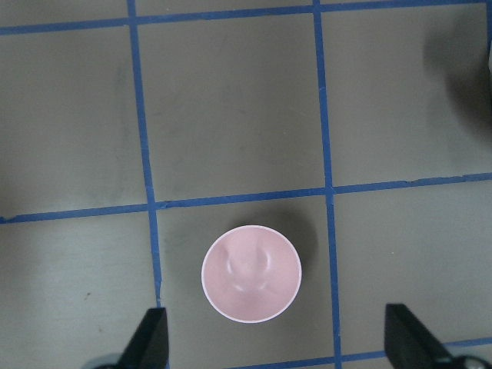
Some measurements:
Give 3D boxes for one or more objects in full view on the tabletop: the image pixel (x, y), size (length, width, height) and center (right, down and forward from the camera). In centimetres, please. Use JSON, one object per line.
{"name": "pink bowl", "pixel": [250, 274], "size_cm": [11.9, 11.4, 4.3], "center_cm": [0.7, 11.2, 45.8]}

